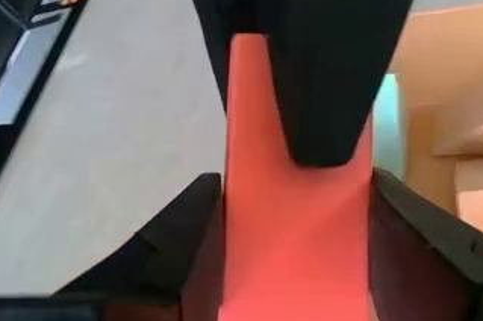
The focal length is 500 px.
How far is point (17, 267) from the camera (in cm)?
36.0
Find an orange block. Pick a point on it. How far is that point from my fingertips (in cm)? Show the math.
Where the fingertips would meet: pixel (281, 202), depth ≈ 10.9 cm
Orange block: pixel (294, 280), depth ≈ 9.7 cm
Forward = object depth - fingertip depth = 9.7 - 10.9 = -1.2 cm
Right of the fingertips ≈ 0.1 cm
Down from the fingertips ≈ 1.4 cm
Distance = sqrt(forward^2 + right^2 + down^2) = sqrt((-1.2)^2 + 0.1^2 + 1.4^2) = 1.8 cm
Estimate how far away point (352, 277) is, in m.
0.096
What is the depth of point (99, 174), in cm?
37.5
